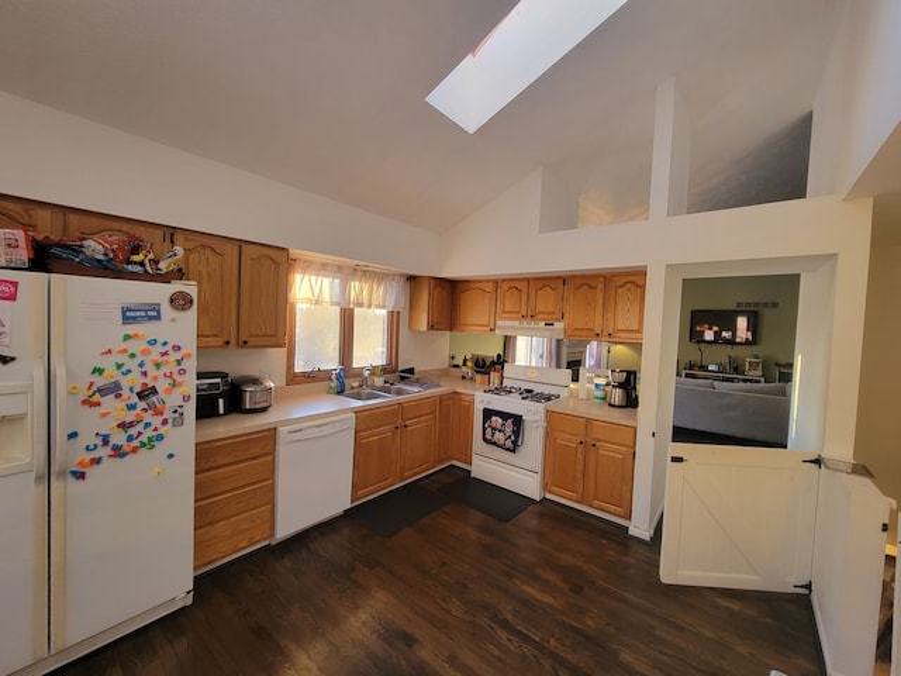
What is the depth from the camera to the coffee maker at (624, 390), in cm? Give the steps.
Edge pixels: (622, 369), (622, 407)
True span across the line of sight ≈ 33.7 cm
Span in the image = 407 − 369 = 38 px
Focal length ≈ 360 px
Depth = focal length × true span ÷ span in the image = 360 × 33.7 ÷ 38 = 319.3 cm
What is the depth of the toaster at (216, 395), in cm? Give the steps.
Edge pixels: (213, 371), (213, 417)
True span across the line of sight ≈ 29.4 cm
Span in the image = 417 − 371 = 46 px
Depth = focal length × true span ÷ span in the image = 360 × 29.4 ÷ 46 = 230.1 cm
